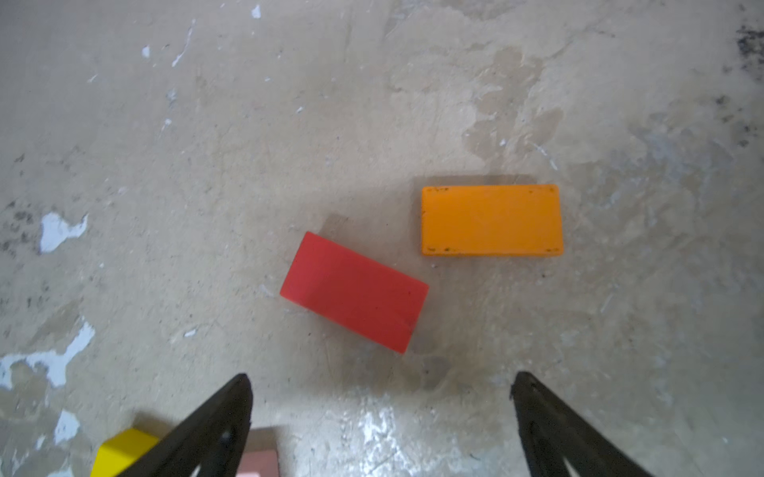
The orange wooden brick seen at (476, 219) has a depth from the camera of 115mm.
Lining my fingers up with the red wooden brick seen at (346, 287) takes a sideways move of 14mm to the left.
Measured sideways from the fingers, the position of the orange wooden brick seen at (476, 219) is 42mm to the right.
Relative to the camera, the red wooden brick seen at (346, 287) sits at a depth of 116mm.
The vertical component of the orange wooden brick seen at (476, 219)'s offset from the gripper axis, in the wrist image, is 42mm up.
The up/down offset of the red wooden brick seen at (346, 287) from the tool axis, in the gripper's own frame, is 17mm up.
